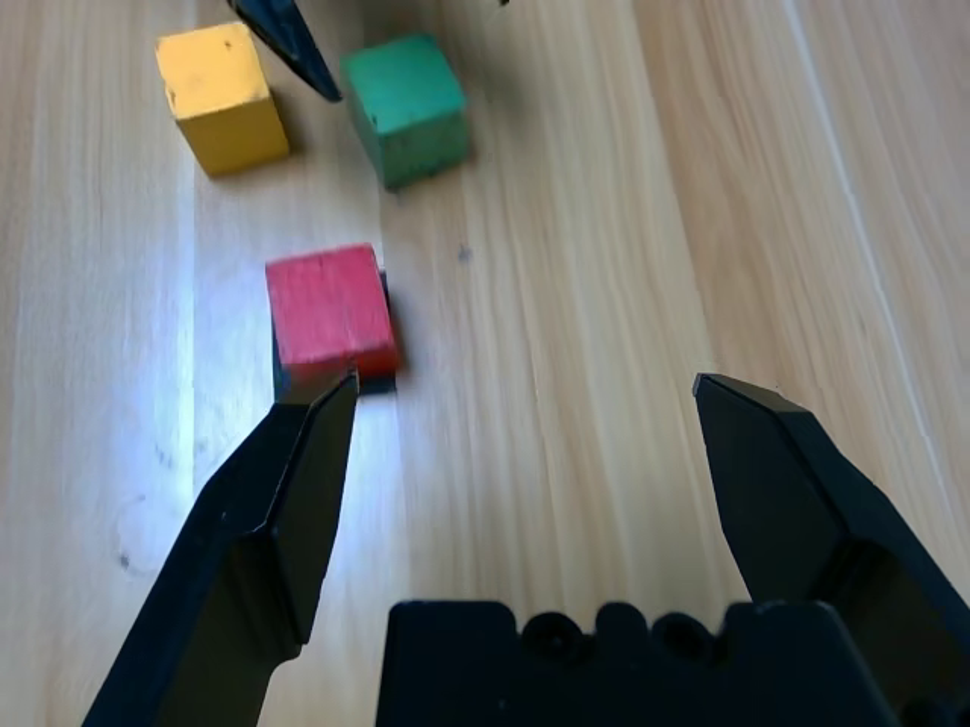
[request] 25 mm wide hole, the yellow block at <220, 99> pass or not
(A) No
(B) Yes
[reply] (A)
